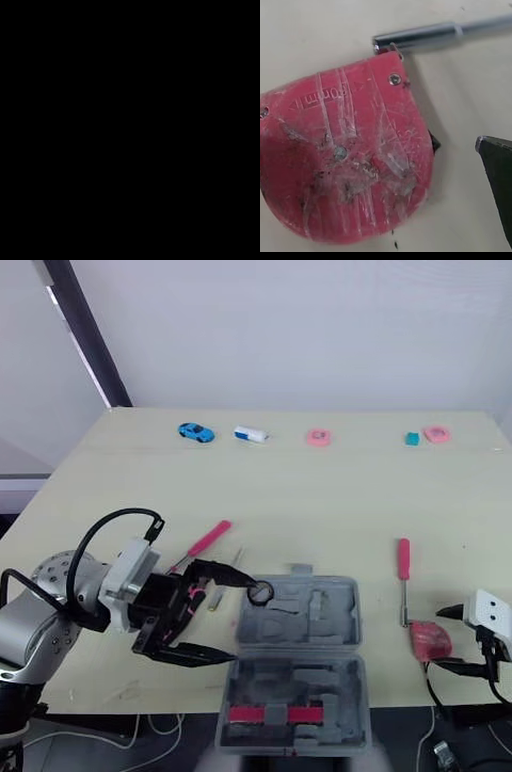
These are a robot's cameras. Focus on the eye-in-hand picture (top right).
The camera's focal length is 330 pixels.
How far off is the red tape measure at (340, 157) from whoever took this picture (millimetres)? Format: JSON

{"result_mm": 98}

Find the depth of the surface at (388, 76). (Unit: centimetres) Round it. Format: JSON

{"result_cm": 11}

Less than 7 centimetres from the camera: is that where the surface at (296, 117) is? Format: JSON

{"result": false}

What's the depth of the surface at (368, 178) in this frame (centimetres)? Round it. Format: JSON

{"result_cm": 10}

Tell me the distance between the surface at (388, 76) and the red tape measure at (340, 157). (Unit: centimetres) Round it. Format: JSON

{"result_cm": 3}

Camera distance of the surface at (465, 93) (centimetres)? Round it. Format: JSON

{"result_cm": 13}

